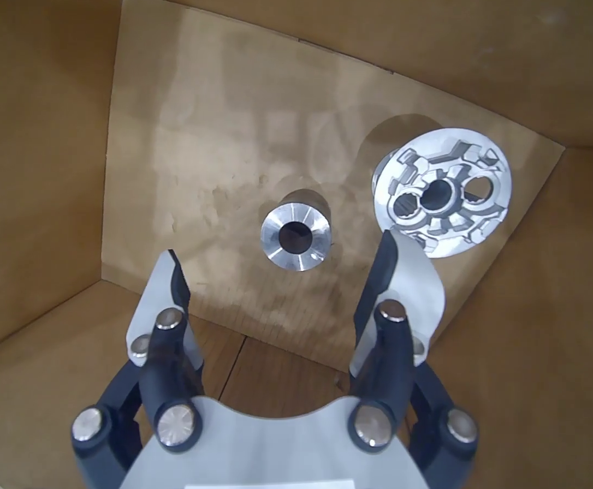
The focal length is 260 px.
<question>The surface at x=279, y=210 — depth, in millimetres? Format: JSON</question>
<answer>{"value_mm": 138}</answer>
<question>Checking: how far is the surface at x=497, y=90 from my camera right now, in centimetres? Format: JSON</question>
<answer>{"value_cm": 11.8}</answer>
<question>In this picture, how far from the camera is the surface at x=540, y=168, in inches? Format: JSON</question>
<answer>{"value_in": 6.1}</answer>
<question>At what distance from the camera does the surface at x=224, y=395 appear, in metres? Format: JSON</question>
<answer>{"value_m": 0.183}</answer>
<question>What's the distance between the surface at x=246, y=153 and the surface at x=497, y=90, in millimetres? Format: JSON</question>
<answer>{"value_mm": 140}</answer>
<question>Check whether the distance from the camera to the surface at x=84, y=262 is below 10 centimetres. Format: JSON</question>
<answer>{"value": false}</answer>
